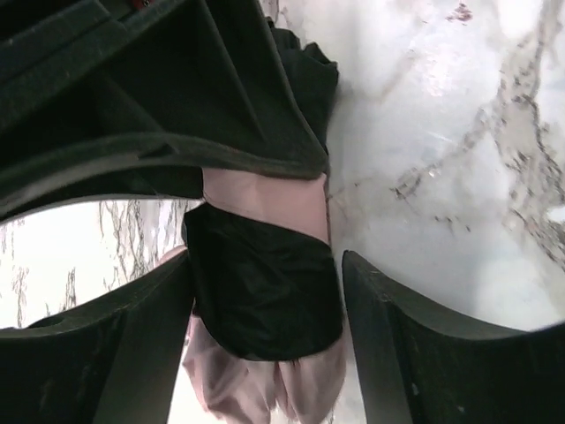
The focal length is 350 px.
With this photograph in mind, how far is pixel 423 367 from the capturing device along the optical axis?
64mm

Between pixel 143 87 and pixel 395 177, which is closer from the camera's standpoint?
pixel 143 87

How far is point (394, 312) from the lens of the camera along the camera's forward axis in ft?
0.272

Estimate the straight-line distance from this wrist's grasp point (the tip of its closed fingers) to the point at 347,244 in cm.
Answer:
3.5

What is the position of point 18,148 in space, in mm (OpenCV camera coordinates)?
(-51, -13, 65)

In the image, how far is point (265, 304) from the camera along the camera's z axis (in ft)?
0.393

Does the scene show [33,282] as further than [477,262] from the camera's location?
Yes

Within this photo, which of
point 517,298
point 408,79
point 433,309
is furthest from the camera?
point 408,79

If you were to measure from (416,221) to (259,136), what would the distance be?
7.1 cm

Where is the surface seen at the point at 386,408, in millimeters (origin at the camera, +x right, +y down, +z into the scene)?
(26, 49, 87)

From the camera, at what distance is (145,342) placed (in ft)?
0.302

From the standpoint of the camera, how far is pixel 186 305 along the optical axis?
0.424 feet

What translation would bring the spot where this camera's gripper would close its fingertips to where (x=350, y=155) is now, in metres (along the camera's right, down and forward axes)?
(0.036, -0.046, 0.006)

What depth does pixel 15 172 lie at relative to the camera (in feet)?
0.181

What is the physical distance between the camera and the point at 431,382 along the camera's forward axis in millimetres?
61

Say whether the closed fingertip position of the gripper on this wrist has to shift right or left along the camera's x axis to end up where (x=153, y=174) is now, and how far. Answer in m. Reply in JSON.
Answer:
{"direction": "left", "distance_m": 0.047}

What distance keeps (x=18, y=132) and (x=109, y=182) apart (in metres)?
0.063

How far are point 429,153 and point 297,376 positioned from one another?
99 mm

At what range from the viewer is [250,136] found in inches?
4.55

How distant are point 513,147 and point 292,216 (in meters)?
0.083

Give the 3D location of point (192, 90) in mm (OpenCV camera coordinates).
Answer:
(-27, -37, 100)

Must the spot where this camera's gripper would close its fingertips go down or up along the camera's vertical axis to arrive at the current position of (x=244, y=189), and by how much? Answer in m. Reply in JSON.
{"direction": "up", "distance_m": 0.029}

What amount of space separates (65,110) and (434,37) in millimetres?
134

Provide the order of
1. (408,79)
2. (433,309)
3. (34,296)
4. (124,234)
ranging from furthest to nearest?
(34,296), (124,234), (408,79), (433,309)

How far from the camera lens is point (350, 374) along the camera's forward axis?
15.1 cm

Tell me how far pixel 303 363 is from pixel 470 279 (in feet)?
0.227

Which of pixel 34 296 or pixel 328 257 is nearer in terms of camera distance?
pixel 328 257
